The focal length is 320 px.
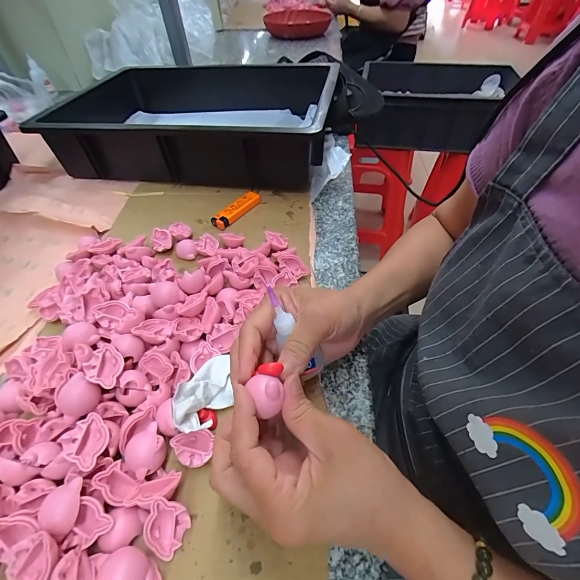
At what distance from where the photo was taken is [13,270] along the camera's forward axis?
15.95 inches

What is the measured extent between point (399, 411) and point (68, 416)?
305 mm

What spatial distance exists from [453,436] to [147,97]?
805mm

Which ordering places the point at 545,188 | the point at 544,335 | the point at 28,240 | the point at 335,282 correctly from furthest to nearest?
the point at 28,240
the point at 335,282
the point at 545,188
the point at 544,335

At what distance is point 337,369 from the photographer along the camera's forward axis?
30.7cm

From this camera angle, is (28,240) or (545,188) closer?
(545,188)

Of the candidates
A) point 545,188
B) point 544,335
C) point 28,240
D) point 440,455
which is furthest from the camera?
point 28,240

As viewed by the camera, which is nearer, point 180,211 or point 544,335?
point 544,335

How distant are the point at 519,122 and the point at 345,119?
18.72 inches

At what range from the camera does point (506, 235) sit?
21.6cm

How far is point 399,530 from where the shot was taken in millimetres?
176

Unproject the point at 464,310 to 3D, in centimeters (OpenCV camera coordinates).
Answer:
(12.8, 1.5, 23.7)

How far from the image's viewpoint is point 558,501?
0.506 ft

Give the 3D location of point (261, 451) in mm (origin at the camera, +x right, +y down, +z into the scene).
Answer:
(-16, 93, 186)

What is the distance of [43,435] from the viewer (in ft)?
0.811

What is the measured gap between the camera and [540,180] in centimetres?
19.9

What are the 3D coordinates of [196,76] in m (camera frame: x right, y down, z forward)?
(-0.195, -0.447, 0.679)

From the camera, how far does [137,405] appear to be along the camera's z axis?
0.270 meters

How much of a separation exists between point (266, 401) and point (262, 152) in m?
0.345

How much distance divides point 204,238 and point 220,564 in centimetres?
32.5

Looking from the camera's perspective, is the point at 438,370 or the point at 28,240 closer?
the point at 438,370

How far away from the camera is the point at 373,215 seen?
1785 millimetres

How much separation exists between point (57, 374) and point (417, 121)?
1.275 meters
